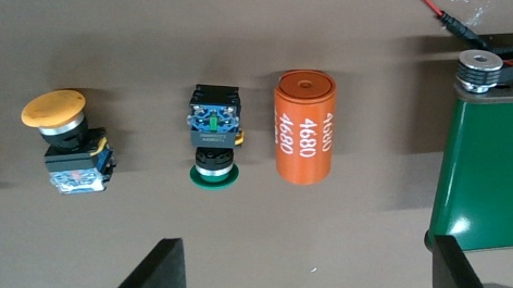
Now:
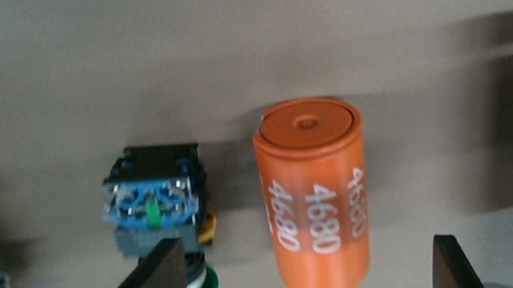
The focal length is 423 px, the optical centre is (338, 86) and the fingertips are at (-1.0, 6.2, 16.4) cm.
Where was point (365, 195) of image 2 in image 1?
[332, 129]
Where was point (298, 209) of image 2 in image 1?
[295, 130]
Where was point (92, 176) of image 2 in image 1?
[174, 99]
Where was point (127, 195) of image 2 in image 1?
[201, 111]
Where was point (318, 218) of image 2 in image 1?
[305, 137]
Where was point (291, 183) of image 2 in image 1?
[293, 116]
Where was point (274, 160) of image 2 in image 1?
[285, 102]
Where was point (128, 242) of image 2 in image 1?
[197, 137]
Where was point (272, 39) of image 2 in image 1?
[291, 34]
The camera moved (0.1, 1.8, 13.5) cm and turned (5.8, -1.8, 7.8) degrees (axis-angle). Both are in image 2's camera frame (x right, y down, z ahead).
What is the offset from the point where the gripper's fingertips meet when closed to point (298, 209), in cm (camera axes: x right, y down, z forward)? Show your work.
Match in image 1: (295, 130)
Lens distortion: small
Without the rotation = (295, 130) rotated by (-5.8, 1.8, -7.8) degrees = (317, 178)
Parallax in y = 178 - 209 = -31 px
Pixels from centre = 178 - 86 = 92 px
Depth = (focal length · move down - pixels from centre · move ahead) / parallax = (423 · 1.8 - 92 · 13.5) / (-31) = (761.4 - 1242) / (-31) = -480.6 / (-31) = 15.5 cm
Right of the camera = (x - centre x) · depth / focal length = (298 - 338) · 15.5 / 423 = -1.5 cm
Down from the camera = (y - centre y) · depth / focal length = (209 - 86) · 15.5 / 423 = 4.5 cm
From the fingertips = (right, down, depth) - fingertips = (-1.5, 4.5, 15.5) - (-1.0, 6.2, 16.4) = (-0.5, -1.7, -0.9) cm
Between the fingers? maybe
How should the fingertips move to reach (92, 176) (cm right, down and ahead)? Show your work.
Match in image 1: (174, 99)
Lens distortion: small
Without the rotation = (174, 99) rotated by (-5.8, 1.8, -7.8) degrees = (194, 163)
Parallax in x = 194 - 92 = 102 px
Pixels from centre = 194 - 338 = -144 px
Depth = (focal length · move right - pixels from centre · move ahead) / parallax = (423 · 0.1 - (-144) · 13.5) / 102 = (42.3 - (-1944)) / 102 = 1986.3 / 102 = 19.5 cm
Right of the camera = (x - centre x) · depth / focal length = (92 - 338) · 19.5 / 423 = -11.3 cm
Down from the camera = (y - centre y) · depth / focal length = (176 - 86) · 19.5 / 423 = 4.1 cm
From the fingertips = (right, down, depth) - fingertips = (-11.3, 4.1, 19.5) - (-1.0, 6.2, 16.4) = (-10.3, -2.1, 3.1) cm
Between the fingers? no
